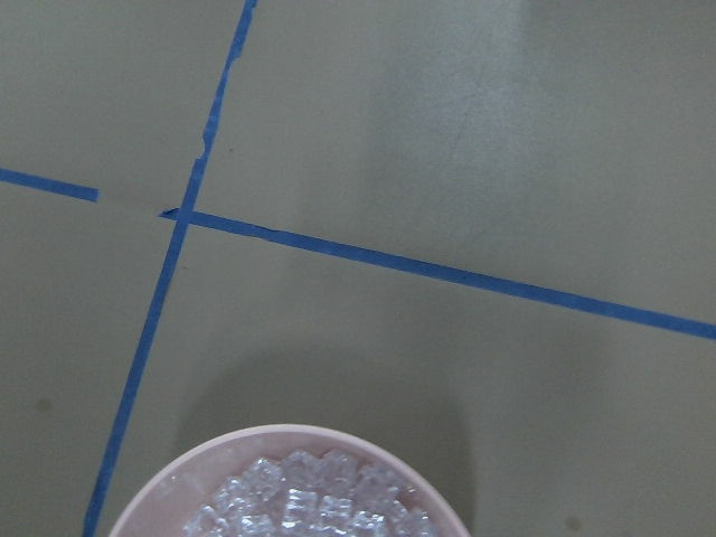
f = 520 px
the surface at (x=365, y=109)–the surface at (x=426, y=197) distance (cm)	8
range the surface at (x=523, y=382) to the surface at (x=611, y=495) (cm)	9
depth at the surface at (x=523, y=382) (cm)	35
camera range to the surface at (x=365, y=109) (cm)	39
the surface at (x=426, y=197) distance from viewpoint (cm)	38
